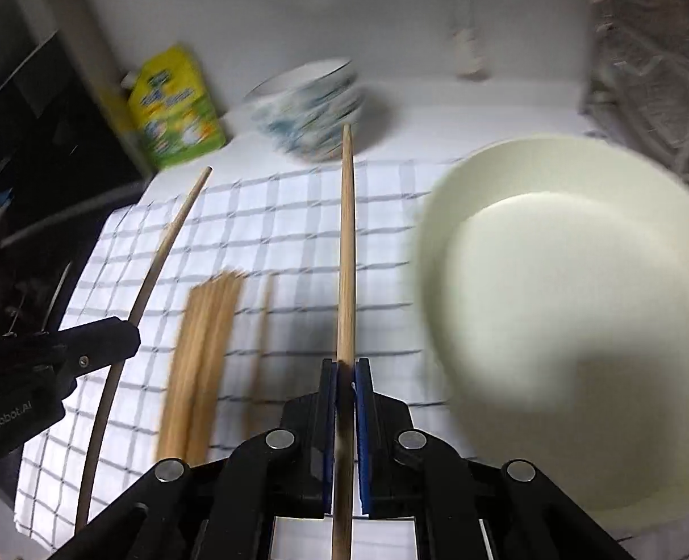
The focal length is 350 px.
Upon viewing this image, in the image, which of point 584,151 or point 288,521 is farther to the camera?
point 584,151

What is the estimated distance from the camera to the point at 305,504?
0.063m

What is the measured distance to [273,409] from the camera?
24.2cm

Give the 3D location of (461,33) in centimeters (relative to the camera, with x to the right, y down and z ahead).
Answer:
(14.6, -31.0, 34.0)

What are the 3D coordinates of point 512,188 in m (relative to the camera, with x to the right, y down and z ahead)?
(0.146, -0.081, 0.274)

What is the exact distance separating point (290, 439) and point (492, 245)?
0.764ft

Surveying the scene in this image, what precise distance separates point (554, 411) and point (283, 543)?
0.197m

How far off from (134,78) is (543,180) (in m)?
0.551

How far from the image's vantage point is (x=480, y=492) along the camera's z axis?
2.49 inches

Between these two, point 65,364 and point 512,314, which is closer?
point 65,364

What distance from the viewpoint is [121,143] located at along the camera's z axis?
41.5cm

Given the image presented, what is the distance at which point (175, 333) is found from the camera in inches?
11.79

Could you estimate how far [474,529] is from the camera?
48mm

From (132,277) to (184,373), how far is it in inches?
6.37

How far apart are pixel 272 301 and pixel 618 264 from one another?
0.981ft

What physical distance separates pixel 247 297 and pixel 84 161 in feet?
1.373

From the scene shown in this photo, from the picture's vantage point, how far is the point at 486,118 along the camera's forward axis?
1.331 feet

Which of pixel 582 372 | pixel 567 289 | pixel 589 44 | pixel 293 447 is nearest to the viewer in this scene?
pixel 293 447

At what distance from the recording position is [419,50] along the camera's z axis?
380mm

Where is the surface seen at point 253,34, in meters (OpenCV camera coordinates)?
(-0.119, -0.326, 0.369)

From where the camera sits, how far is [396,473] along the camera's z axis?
7.0cm

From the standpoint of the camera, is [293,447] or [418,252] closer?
[293,447]

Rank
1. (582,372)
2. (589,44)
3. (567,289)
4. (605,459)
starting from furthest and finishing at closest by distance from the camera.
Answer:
1. (589,44)
2. (567,289)
3. (582,372)
4. (605,459)
